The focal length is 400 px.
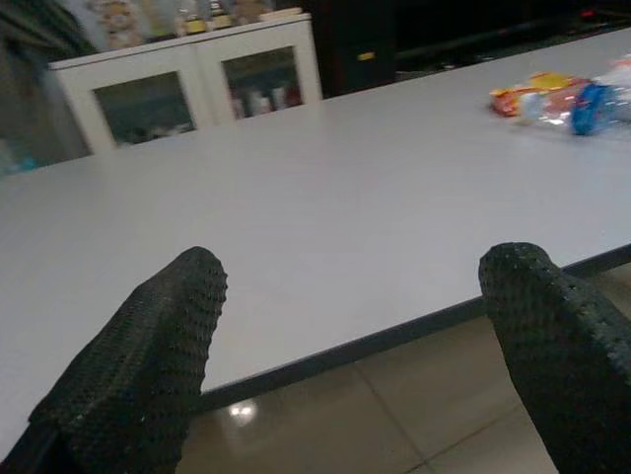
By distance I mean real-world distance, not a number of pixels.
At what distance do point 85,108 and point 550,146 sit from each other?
1.12 metres

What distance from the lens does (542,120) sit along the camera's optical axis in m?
0.51

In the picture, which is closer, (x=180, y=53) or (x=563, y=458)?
(x=563, y=458)

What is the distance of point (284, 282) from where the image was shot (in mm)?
294

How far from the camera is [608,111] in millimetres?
424

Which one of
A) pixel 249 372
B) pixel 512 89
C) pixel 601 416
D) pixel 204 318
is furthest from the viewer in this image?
pixel 512 89

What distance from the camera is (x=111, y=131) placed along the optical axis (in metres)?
1.15

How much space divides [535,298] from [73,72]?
125.0 centimetres

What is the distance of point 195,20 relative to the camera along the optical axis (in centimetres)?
132.4

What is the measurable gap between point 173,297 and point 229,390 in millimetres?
167

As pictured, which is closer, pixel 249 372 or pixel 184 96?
pixel 249 372

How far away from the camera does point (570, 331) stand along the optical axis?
6.8cm

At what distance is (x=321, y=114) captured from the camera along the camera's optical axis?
0.74 m

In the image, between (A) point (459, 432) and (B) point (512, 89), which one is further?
(A) point (459, 432)

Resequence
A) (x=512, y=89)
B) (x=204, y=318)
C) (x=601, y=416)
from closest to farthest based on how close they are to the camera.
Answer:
1. (x=601, y=416)
2. (x=204, y=318)
3. (x=512, y=89)

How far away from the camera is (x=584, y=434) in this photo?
2.52 inches

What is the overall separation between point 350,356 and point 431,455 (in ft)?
2.57

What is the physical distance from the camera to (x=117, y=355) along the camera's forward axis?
0.200 ft

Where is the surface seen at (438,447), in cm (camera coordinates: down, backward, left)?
(46.7, -87.5, -27.1)

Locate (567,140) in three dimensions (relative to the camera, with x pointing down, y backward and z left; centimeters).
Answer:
(-10.4, -43.3, -27.6)

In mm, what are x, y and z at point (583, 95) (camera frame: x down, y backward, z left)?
(-155, -435, -295)

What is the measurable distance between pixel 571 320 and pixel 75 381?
80 mm

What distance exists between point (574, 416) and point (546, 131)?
0.49m
